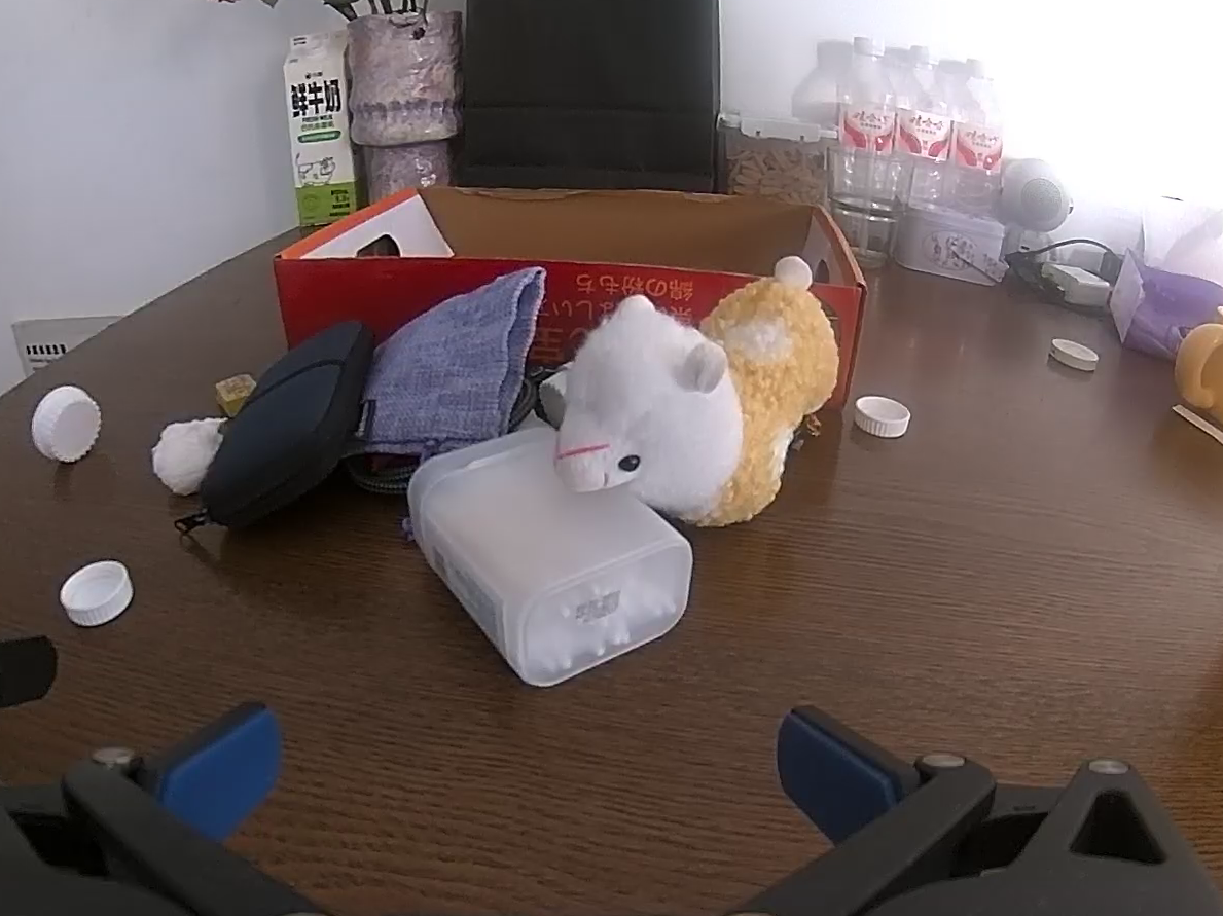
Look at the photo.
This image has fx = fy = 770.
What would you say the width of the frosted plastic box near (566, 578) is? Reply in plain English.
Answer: Approximately 9.2 cm.
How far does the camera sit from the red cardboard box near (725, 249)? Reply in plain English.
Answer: That's 55.8 cm.
